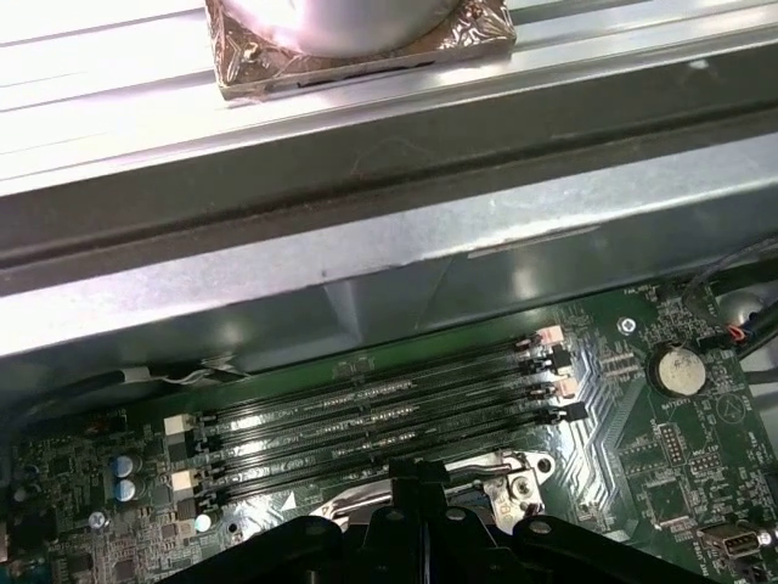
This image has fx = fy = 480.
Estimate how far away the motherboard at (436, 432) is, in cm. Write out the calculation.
Actual size ≈ 30.9 cm
Edges: (22, 434), (764, 432)
Size in the image = √((764 − 22)² + (434 − 432)²) = 742 px
Depth = focal length × actual size / size in the image = 480 × 30.9 / 742 = 20.0 cm
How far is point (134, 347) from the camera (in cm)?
13.5
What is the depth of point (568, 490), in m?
0.195
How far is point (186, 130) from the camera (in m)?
0.245
